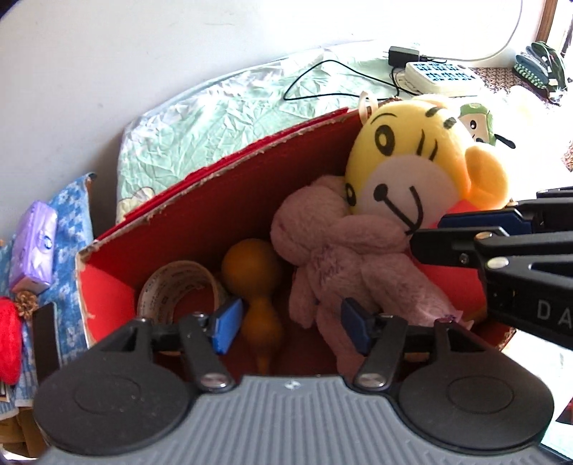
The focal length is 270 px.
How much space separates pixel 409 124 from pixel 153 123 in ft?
1.523

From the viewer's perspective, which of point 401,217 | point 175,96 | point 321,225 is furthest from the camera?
point 175,96

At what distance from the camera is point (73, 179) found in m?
0.458

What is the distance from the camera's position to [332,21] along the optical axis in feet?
1.454

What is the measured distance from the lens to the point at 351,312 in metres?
0.116

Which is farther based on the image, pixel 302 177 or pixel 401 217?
pixel 302 177

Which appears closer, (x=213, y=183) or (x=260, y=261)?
(x=213, y=183)

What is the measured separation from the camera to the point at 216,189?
178 mm

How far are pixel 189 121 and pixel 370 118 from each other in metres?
0.357

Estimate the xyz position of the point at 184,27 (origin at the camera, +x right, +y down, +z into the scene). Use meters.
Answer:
(-0.205, -0.390, 0.343)

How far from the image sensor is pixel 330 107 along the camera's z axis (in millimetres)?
387

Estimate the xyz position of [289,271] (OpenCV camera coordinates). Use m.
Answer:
(-0.005, 0.029, 0.227)

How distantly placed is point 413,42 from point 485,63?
0.513 meters

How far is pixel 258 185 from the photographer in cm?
19.6

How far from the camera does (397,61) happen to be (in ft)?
1.432

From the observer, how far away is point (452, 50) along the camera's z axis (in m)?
0.601

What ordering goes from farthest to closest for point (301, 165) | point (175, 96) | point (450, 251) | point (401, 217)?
1. point (175, 96)
2. point (301, 165)
3. point (401, 217)
4. point (450, 251)

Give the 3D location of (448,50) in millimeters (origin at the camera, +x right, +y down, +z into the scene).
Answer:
(501, -614, 600)

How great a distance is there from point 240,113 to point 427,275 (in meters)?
0.385

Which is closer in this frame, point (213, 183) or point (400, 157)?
point (400, 157)

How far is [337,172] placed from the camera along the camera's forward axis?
225mm

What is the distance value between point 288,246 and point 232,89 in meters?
0.402

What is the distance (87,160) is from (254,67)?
426 millimetres
